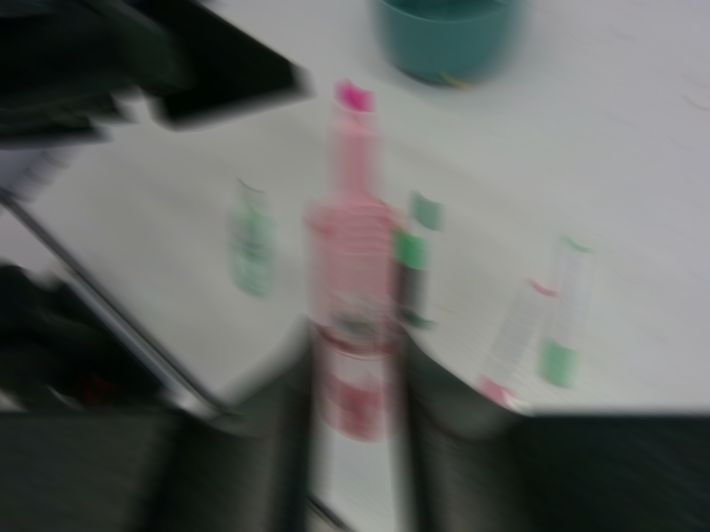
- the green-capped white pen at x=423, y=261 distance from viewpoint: 398 mm
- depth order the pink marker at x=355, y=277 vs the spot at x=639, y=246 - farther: The spot at x=639, y=246
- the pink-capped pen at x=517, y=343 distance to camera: 359 mm
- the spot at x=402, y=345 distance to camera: 120 mm
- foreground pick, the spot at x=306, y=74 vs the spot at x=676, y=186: The spot at x=676, y=186
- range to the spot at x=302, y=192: 454 mm
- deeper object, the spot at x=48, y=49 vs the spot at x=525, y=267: The spot at x=525, y=267
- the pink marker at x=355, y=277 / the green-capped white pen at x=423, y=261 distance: 272 mm
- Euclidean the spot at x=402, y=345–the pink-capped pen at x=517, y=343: 269 mm
